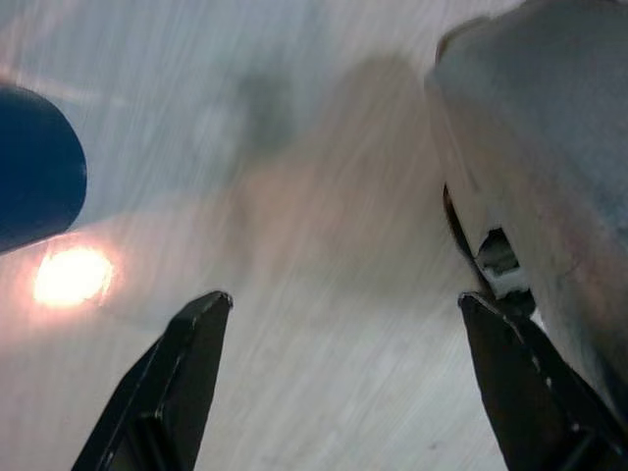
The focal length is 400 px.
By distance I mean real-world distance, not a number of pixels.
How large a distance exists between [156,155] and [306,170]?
207mm

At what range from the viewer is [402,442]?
564mm

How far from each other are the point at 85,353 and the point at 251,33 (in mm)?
553

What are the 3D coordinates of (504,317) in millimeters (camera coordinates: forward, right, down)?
(89, 42, 19)

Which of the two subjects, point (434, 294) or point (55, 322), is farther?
point (55, 322)

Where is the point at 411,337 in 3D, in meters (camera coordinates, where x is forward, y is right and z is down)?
(0.524, 0.123, 0.135)

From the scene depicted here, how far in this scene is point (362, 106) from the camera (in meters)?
0.468

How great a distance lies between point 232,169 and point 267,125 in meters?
0.074

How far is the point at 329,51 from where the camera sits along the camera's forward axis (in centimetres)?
46.0

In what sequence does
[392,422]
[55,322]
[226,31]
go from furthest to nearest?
[55,322] > [392,422] > [226,31]

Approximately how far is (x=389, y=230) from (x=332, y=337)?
0.554 feet

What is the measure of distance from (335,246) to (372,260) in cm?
5.0

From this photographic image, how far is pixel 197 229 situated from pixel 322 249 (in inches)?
6.89

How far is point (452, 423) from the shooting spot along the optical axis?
1.777ft

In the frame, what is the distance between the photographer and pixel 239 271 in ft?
1.810

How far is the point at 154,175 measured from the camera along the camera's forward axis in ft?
1.784

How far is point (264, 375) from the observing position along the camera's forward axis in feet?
1.922

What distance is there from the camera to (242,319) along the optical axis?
0.569 metres

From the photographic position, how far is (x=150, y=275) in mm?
584

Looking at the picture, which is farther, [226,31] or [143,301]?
[143,301]

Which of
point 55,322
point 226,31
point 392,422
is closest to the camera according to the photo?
point 226,31

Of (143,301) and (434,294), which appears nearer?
(434,294)

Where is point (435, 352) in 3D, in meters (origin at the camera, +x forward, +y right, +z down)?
(0.522, 0.153, 0.155)
